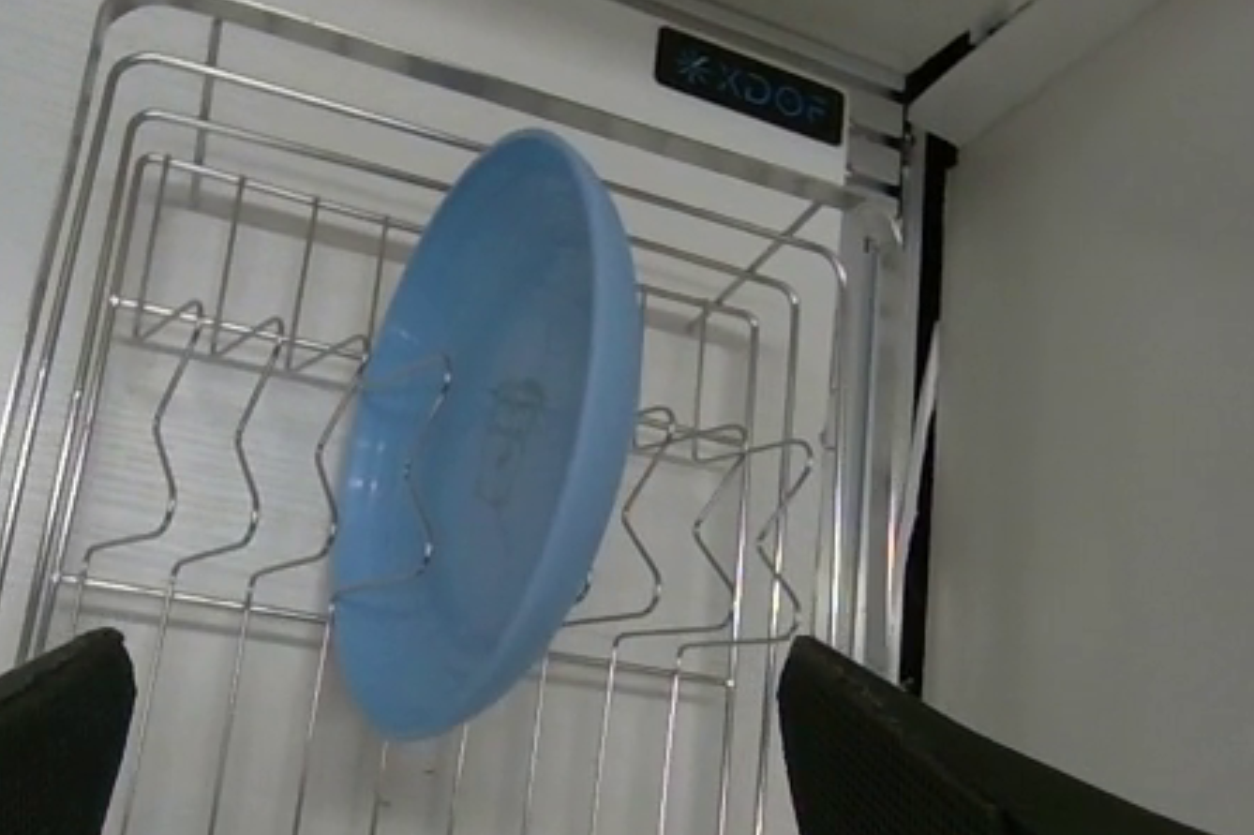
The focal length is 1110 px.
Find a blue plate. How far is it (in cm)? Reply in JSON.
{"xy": [493, 417], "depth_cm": 37.5}
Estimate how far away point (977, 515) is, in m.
0.567
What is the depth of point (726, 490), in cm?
51.4
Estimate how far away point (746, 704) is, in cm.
50.2
